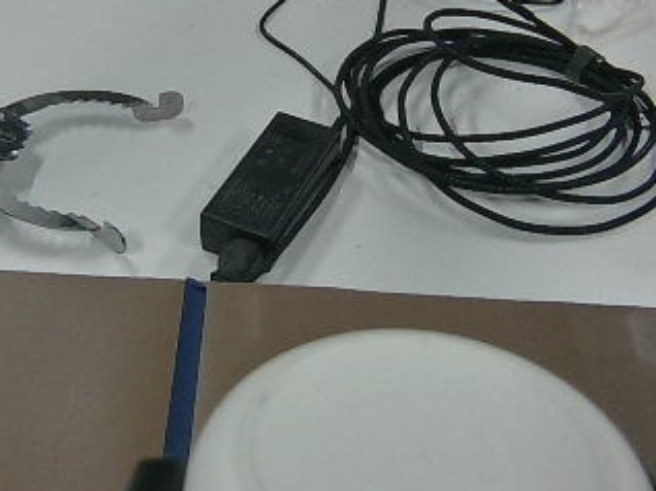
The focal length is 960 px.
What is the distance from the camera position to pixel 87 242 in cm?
55.6

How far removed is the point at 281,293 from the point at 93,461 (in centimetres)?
11.0

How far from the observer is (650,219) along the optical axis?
602mm

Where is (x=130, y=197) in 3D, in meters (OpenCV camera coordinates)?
(-0.120, -0.030, 0.584)

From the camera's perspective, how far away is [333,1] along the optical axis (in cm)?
75.8

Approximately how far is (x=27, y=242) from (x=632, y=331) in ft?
1.091

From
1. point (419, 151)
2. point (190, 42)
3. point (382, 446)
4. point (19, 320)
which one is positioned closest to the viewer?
point (382, 446)

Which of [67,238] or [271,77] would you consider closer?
[67,238]

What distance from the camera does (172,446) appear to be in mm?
380

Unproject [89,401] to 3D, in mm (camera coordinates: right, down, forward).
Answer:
(-96, 62, 392)

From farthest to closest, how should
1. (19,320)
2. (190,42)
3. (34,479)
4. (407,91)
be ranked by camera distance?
(190,42) > (407,91) > (19,320) > (34,479)

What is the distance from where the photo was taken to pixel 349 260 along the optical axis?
56.1 centimetres

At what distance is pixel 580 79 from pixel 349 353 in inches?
23.82

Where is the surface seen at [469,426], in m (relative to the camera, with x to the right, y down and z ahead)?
(0.017, 0.021, 0.117)

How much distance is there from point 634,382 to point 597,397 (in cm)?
2.0

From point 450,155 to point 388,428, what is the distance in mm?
518

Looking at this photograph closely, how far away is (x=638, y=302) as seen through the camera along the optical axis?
554 millimetres

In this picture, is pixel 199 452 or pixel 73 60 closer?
pixel 199 452

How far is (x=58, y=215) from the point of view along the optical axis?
55.1 centimetres

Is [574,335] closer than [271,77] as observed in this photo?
Yes

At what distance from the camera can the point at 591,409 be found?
0.404 ft

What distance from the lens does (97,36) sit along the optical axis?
0.701m
